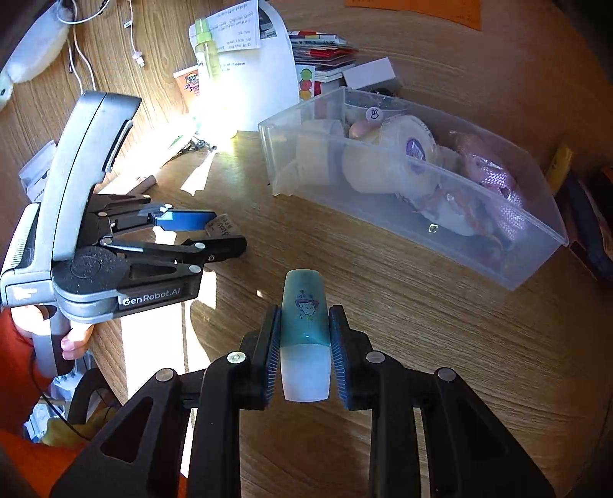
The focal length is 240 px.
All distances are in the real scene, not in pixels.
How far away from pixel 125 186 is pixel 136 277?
0.893 ft

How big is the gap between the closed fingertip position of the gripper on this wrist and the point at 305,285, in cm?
2.1

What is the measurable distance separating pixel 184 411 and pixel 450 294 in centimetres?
17.8

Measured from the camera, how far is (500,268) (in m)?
0.137

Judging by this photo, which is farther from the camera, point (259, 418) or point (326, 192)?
point (326, 192)

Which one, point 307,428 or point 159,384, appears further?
point 307,428

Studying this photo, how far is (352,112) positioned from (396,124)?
0.505 ft

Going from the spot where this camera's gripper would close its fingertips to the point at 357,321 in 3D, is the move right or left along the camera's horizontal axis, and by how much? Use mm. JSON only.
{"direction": "right", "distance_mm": 34}

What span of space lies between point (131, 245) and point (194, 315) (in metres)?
0.072

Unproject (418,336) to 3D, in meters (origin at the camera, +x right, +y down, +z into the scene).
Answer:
(0.075, 0.053, 0.135)

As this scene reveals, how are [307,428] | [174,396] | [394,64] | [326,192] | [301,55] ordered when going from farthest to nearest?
[394,64] > [301,55] > [326,192] > [307,428] > [174,396]

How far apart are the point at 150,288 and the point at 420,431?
0.166m

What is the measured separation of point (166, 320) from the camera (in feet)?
0.503

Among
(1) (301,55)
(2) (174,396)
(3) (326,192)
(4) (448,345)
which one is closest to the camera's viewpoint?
(2) (174,396)

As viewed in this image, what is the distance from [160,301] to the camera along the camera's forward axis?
3.99 inches

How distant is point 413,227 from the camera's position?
16.9 centimetres

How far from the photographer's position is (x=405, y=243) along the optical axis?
7.21 inches

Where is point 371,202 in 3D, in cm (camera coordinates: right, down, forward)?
(5.3, -4.1, 17.5)

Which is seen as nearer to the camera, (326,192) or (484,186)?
(484,186)

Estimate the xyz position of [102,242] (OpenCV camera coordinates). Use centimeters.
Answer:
(-11.1, -0.7, 9.6)

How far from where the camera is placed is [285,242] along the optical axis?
0.192 m

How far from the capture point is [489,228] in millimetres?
124

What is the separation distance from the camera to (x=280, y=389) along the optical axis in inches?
4.83

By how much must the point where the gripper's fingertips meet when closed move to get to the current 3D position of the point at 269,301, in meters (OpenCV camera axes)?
(-0.024, -0.005, 0.031)

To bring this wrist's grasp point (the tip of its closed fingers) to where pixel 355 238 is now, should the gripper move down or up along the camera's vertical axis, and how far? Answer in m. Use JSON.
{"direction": "up", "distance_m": 0.051}

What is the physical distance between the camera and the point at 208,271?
0.180 meters

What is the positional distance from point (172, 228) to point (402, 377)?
0.189 m
